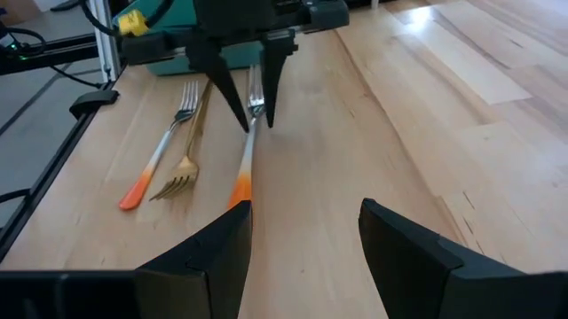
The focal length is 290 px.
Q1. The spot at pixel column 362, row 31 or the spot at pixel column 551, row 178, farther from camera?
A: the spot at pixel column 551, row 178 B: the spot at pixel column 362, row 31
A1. B

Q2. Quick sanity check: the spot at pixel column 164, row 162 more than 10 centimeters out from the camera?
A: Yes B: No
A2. A

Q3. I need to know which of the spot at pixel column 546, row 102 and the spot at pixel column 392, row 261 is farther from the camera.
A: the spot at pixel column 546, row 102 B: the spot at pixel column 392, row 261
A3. A

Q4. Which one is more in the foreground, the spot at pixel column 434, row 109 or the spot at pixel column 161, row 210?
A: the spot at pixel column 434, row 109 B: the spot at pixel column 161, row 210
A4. B

